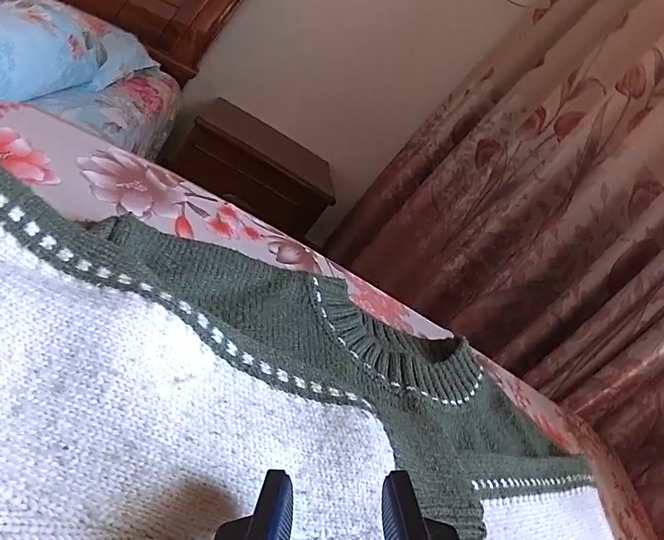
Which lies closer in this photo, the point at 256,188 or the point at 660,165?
the point at 660,165

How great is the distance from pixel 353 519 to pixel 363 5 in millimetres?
1573

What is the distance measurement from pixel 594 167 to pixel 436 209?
50.3 centimetres

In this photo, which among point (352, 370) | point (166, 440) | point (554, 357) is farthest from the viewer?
point (554, 357)

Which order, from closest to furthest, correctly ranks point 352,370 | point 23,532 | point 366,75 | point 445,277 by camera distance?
point 23,532
point 352,370
point 445,277
point 366,75

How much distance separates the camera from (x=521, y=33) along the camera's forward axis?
124.6 cm

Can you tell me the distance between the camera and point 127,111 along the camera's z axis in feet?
3.004

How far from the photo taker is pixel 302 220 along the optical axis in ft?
4.480

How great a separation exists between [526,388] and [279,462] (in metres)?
0.393

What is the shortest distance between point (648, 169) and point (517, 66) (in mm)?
666

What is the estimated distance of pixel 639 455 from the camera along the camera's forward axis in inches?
20.27

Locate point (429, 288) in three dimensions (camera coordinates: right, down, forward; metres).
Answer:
(0.217, 0.038, 1.020)

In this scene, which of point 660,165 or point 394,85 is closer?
point 660,165

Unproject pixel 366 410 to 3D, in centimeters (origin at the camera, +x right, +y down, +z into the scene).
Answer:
(1.5, 6.3, 19.9)

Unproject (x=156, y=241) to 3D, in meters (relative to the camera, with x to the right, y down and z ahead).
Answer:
(-0.085, -0.016, 0.214)

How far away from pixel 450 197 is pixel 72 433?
3.772ft

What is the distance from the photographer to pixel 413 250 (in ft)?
3.847

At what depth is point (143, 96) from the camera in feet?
3.411

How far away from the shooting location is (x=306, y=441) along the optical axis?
160 millimetres

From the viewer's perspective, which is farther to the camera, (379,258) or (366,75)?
(366,75)

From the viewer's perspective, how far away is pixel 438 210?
1177 mm

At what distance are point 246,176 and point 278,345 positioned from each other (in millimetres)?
1133

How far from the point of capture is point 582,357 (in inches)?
21.73
